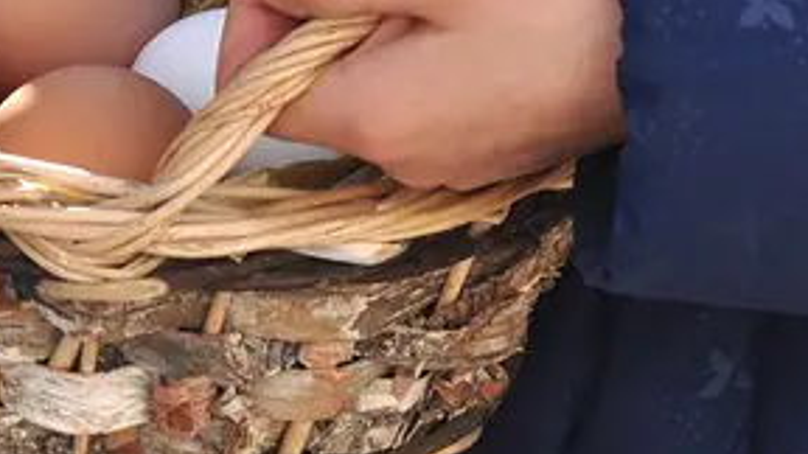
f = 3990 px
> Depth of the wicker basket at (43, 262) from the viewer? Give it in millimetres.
~732 millimetres
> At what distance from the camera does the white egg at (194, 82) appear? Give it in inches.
~34.0 inches
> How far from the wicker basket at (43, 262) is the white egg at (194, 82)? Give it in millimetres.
~137 millimetres
